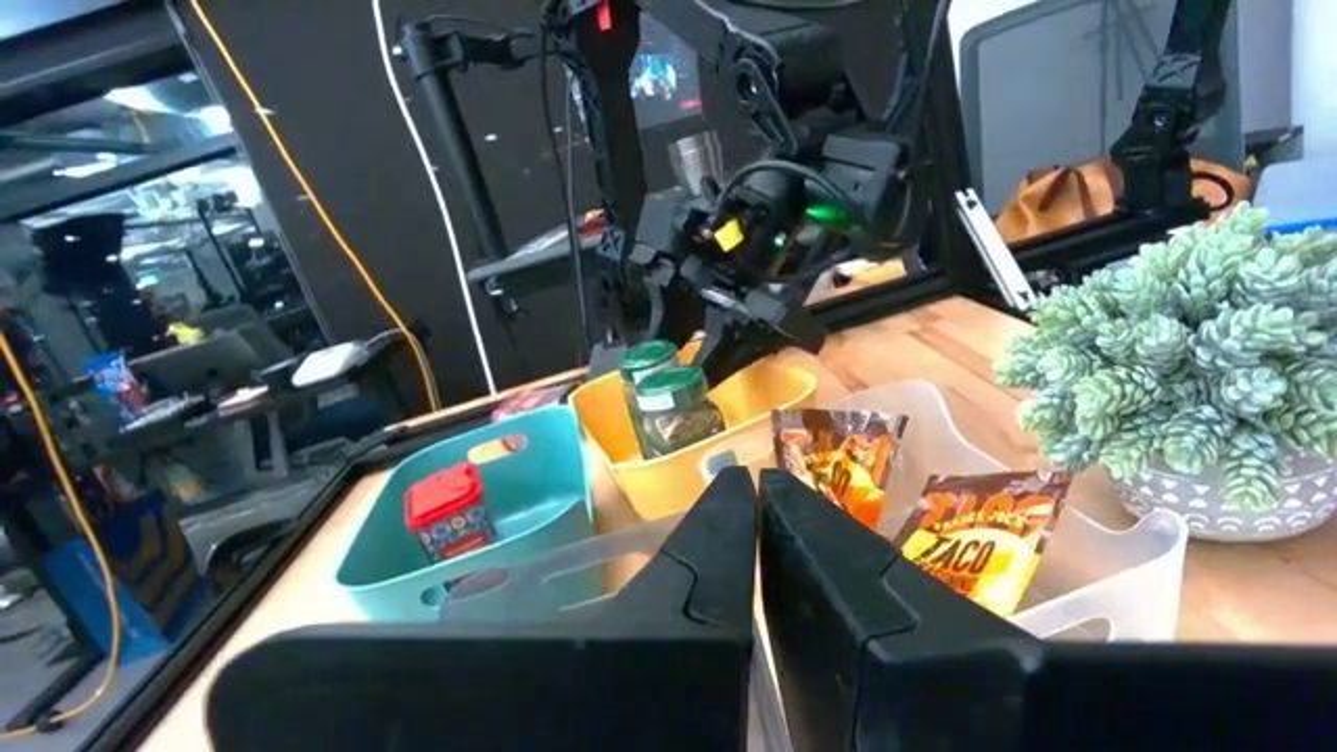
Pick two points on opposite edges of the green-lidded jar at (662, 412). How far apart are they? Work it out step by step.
Physical span ≈ 4.9 cm
Edge pixels: (635, 423), (707, 395)
Apparent span = √((707 − 635)² + (423 − 395)²) = 77 px
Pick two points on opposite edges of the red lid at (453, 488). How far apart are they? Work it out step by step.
Physical span ≈ 4.9 cm
Edge pixels: (406, 511), (480, 476)
Apparent span = √((480 − 406)² + (511 − 476)²) = 82 px
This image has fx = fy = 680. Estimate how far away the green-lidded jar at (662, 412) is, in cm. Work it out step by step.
Distance = focal length × physical span ÷ apparent span = 680 × 4.9 ÷ 77 = 43.3 cm
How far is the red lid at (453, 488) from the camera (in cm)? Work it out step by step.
Distance = focal length × physical span ÷ apparent span = 680 × 4.9 ÷ 82 = 40.6 cm
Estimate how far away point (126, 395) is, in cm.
234.5
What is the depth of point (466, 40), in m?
1.145
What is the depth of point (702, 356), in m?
0.472
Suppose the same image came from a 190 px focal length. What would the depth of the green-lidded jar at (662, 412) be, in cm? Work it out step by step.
Distance = focal length × physical span ÷ apparent span = 190 × 4.9 ÷ 77 = 12.1 cm
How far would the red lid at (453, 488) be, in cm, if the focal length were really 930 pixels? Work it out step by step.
Distance = focal length × physical span ÷ apparent span = 930 × 4.9 ÷ 82 = 55.6 cm
